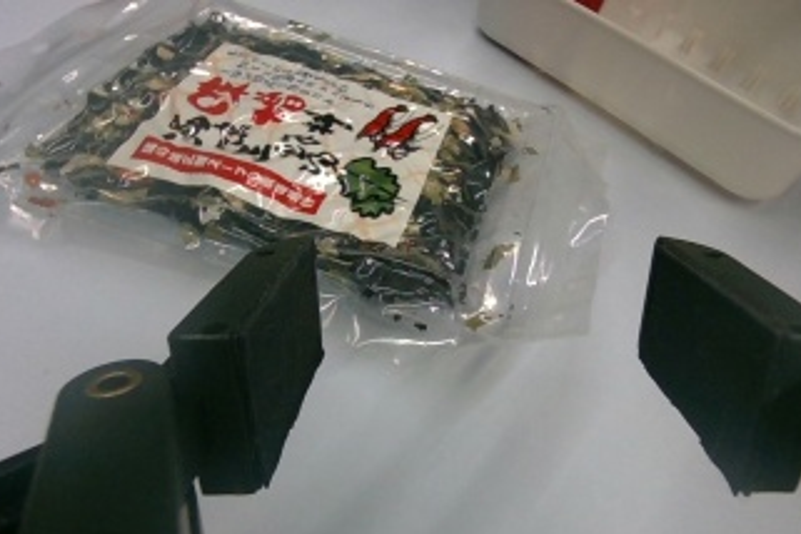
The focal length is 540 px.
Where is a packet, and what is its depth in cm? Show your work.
Pixel: (198, 113)
Endpoints: (13, 77), (591, 274)
Size in pixels = √((591 − 13)² + (274 − 77)²) = 611 px
Actual size ≈ 26.3 cm
Distance from the camera = focal length × actual size ÷ size in pixels = 540 × 26.3 ÷ 611 = 23.2 cm
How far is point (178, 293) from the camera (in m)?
0.198
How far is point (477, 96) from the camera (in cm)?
29.1
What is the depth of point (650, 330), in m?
0.104
